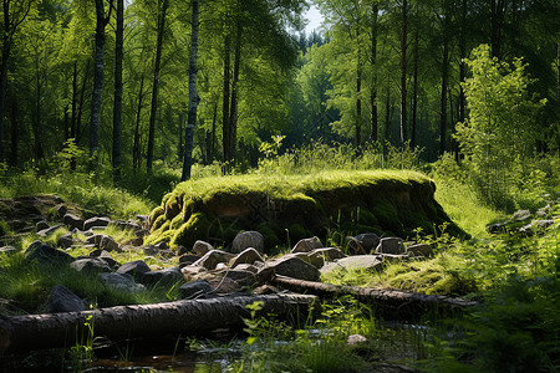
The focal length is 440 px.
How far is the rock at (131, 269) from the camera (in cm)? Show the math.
Endpoints: (117, 272), (148, 265)
True size ≈ 36.9 cm
Size in the image = sqrt((148 - 117)^2 + (272 - 265)^2) = 32 px
Distance = focal length * true size / size in the image = 440 * 36.9 / 32 = 507.4 cm
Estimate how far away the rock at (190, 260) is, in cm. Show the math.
Endpoints: (178, 263), (200, 256)
True size ≈ 36.2 cm
Size in the image = sqrt((200 - 178)^2 + (263 - 256)^2) = 23 px
Distance = focal length * true size / size in the image = 440 * 36.2 / 23 = 692.5 cm
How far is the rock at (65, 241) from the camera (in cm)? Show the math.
Endpoints: (66, 233), (66, 248)
True size ≈ 24.0 cm
Size in the image = 248 - 233 = 15 px
Distance = focal length * true size / size in the image = 440 * 24.0 / 15 = 704.0 cm
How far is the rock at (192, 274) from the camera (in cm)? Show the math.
Endpoints: (182, 274), (207, 271)
True size ≈ 35.3 cm
Size in the image = sqrt((207 - 182)^2 + (274 - 271)^2) = 25 px
Distance = focal length * true size / size in the image = 440 * 35.3 / 25 = 621.3 cm
